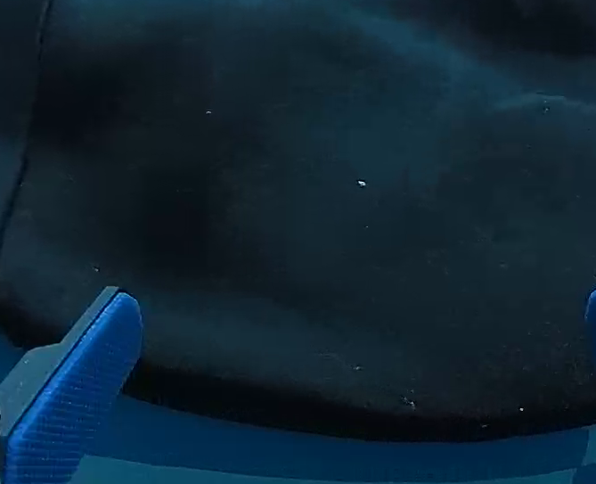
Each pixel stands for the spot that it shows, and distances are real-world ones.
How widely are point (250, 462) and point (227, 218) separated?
0.232ft

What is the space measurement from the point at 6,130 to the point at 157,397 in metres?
0.093

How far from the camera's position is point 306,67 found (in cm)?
16.7

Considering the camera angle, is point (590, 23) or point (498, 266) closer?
point (498, 266)

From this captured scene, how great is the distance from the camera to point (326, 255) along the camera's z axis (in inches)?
5.90

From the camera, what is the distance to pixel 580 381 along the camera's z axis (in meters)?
0.144

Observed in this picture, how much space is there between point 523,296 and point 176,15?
0.464 feet

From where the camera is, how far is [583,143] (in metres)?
0.174

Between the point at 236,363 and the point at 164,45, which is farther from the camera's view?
the point at 164,45

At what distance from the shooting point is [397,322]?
145 millimetres

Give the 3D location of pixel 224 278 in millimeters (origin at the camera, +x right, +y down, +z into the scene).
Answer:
(-20, 10, 147)

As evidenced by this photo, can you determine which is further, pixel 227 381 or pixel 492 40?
pixel 492 40

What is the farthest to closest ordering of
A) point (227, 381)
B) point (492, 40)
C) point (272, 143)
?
1. point (492, 40)
2. point (272, 143)
3. point (227, 381)

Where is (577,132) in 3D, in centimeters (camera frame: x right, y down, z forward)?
(10.0, -3.7, 17.6)

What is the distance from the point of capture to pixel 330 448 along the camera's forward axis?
153mm

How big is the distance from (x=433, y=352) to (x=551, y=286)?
0.142 feet

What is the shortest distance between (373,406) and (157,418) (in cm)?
6.2

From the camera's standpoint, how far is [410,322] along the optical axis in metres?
0.146

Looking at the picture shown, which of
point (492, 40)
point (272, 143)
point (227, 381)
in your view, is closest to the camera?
point (227, 381)

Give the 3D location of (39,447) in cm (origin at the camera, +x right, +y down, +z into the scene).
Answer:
(-4.0, 3.3, 7.5)

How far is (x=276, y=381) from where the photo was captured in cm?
13.9

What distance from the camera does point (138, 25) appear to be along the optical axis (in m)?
0.167

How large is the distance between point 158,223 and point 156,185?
11mm
